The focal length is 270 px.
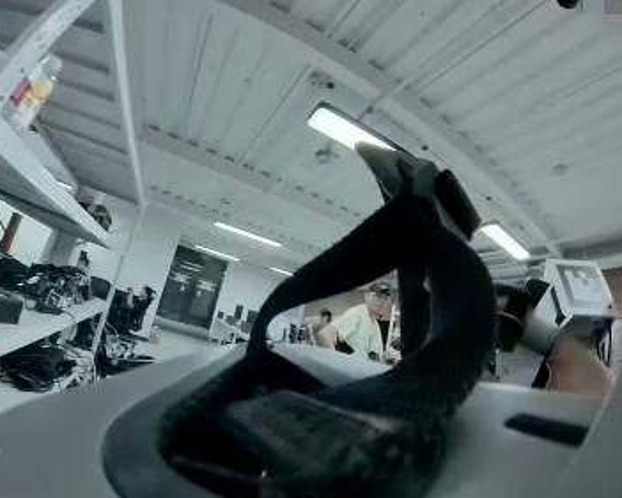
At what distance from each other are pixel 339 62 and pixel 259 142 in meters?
1.313

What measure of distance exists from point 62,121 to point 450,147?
2.472 metres

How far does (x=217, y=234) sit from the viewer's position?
409.8 cm

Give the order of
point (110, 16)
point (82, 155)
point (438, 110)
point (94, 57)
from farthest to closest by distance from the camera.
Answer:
point (438, 110) > point (82, 155) > point (94, 57) > point (110, 16)

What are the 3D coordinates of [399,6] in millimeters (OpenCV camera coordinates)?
(523, -1242, 1079)

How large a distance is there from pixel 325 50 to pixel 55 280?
1.930 meters

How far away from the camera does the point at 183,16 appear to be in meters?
1.191

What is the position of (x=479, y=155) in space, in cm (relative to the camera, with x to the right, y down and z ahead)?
(143.4, -74.6, 204.6)

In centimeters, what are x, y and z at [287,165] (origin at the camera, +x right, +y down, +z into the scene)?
(-23.6, -90.4, 280.7)

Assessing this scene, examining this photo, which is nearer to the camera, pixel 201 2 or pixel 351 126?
pixel 201 2

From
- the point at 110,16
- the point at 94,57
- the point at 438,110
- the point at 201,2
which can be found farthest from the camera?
the point at 438,110

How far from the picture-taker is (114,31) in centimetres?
41.7

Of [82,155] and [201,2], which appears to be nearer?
[201,2]

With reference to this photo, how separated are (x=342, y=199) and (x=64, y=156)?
2.894 metres

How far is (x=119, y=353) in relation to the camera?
6.324 ft

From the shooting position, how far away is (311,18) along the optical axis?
1221 millimetres

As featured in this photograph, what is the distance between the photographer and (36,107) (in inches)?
11.95

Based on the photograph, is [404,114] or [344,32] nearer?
[344,32]

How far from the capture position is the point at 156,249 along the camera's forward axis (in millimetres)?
4213

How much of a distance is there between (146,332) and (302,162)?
3948mm

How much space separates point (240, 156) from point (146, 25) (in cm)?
165.2

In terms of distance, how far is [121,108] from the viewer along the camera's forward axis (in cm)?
71.7

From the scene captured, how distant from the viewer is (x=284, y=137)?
232.7 centimetres
